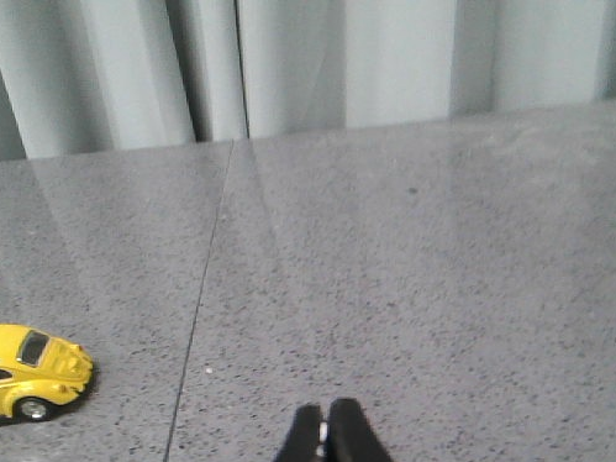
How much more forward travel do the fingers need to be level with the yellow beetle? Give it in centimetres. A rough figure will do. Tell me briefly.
17cm.
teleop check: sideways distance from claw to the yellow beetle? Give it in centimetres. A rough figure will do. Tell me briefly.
About 16cm to the left, I think.
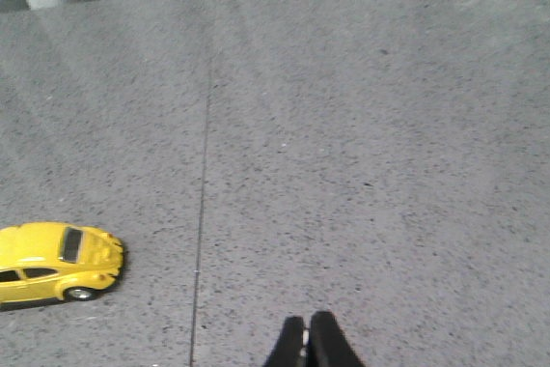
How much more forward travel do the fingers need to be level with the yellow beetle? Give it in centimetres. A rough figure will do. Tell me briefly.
16cm.
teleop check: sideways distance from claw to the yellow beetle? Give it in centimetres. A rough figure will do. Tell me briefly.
About 16cm to the left, I think.
